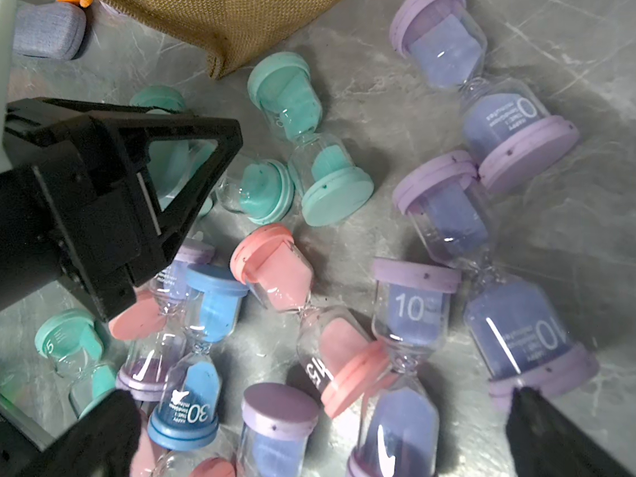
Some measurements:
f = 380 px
- The teal hourglass at <260, 188> sideways from the fingers: how far, in millimetres?
- Left: 34 mm
- How far into the scene is the teal hourglass at <260, 188>, counting from the camera, in millimetres?
- Roughly 250 mm
